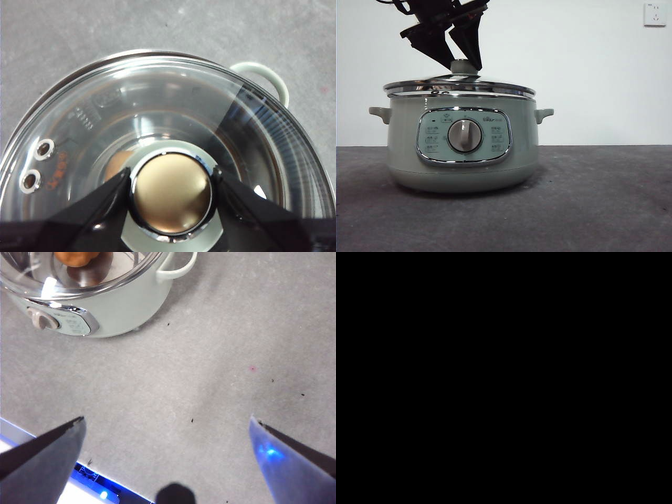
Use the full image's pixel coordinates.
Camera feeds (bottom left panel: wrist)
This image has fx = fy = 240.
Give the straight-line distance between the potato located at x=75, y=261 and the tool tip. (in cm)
Looks like 30.6 centimetres.
